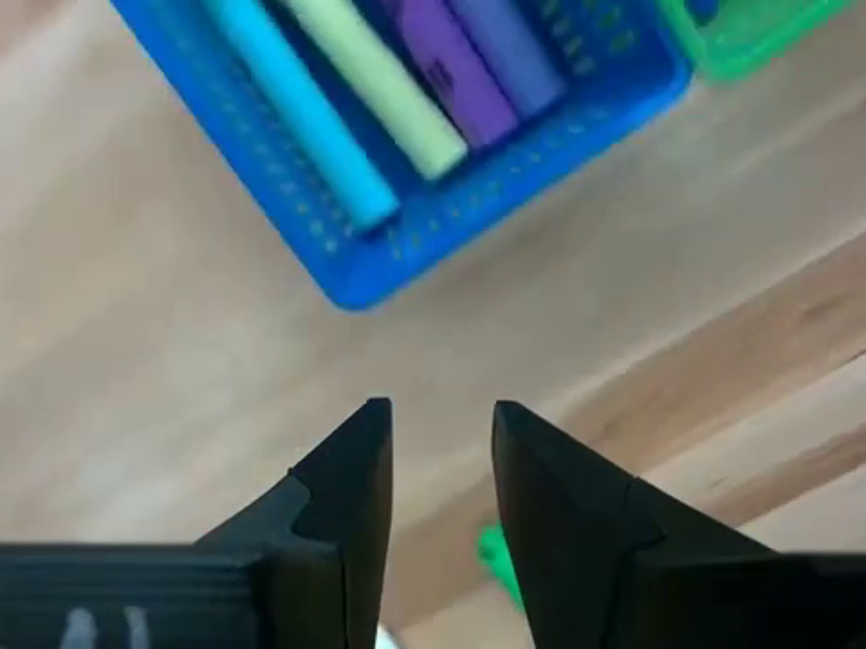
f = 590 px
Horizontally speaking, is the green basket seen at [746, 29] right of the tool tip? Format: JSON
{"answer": true}

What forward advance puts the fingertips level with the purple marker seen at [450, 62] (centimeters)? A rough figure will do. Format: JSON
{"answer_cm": 11}

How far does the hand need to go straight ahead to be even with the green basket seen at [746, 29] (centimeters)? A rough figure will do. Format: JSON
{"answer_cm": 8}

